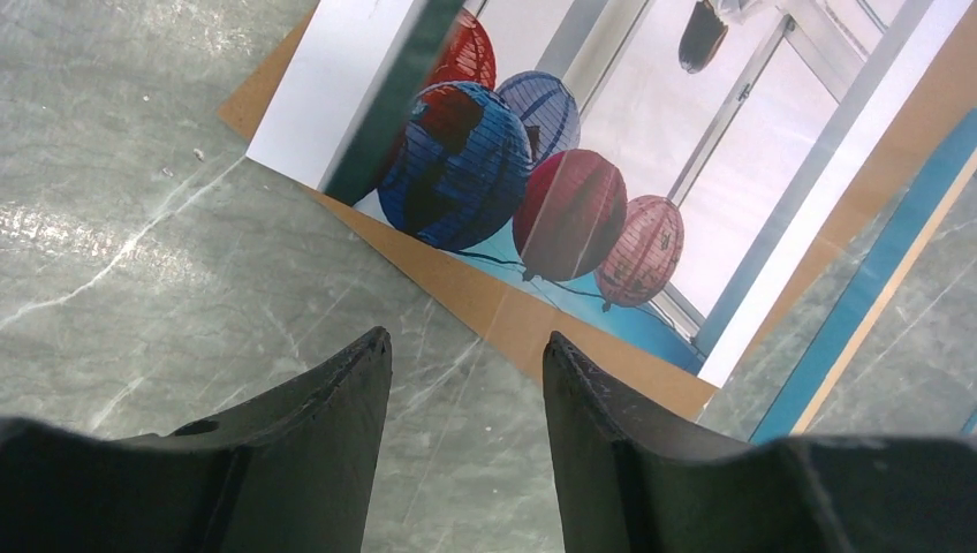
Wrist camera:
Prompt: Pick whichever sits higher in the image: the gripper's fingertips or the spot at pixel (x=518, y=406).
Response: the gripper's fingertips

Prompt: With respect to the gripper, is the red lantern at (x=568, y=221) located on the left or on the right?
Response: right

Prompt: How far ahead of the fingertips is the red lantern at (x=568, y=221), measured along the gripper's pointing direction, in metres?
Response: 0.089 m

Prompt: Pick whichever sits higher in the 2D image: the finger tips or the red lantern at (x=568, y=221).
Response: the red lantern at (x=568, y=221)

